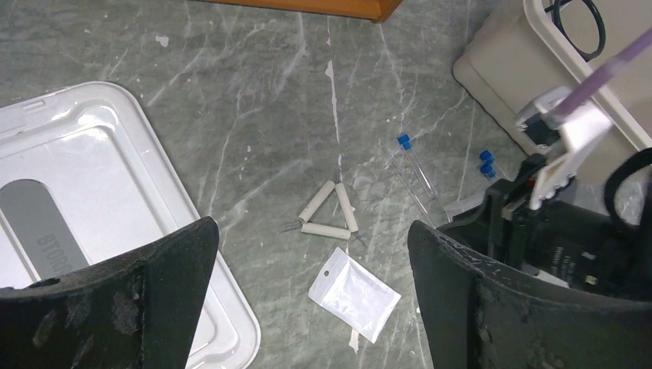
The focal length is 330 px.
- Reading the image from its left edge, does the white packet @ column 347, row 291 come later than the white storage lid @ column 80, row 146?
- yes
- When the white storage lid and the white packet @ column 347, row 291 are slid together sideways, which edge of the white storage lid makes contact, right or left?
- right
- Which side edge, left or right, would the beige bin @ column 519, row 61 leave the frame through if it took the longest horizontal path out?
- left
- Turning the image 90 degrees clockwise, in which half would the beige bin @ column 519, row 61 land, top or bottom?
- bottom
